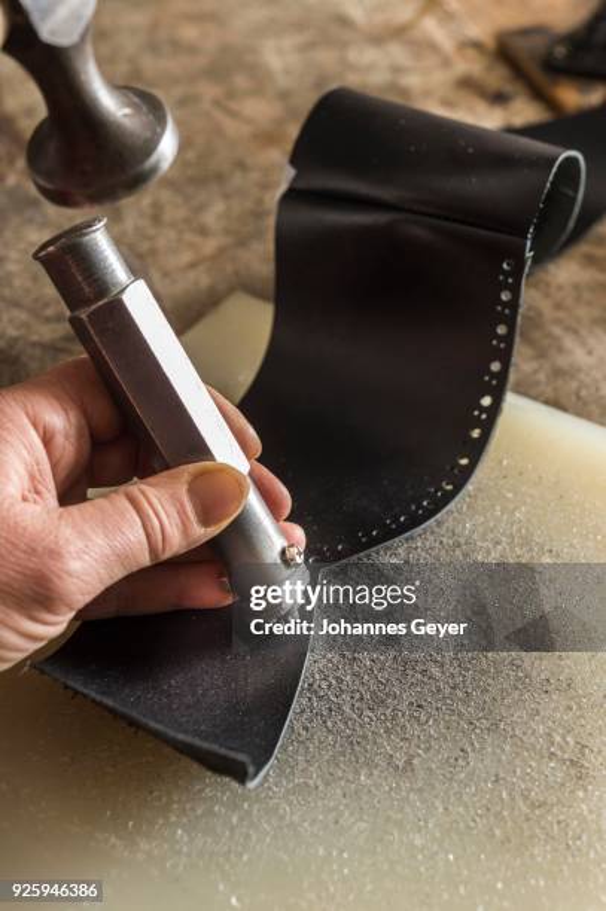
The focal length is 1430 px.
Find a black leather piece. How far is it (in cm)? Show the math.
Location: (352, 389)
Endpoints: (179, 746), (483, 133)
Span in pixels = √((483 − 179)² + (746 − 133)²) = 684 px
Physical span ≈ 21.0 cm
Distance = focal length × physical span ÷ span in pixels = 1430 × 21.0 ÷ 684 = 43.9 cm
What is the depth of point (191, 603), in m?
0.382
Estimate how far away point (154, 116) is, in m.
0.445
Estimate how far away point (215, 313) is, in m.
0.493
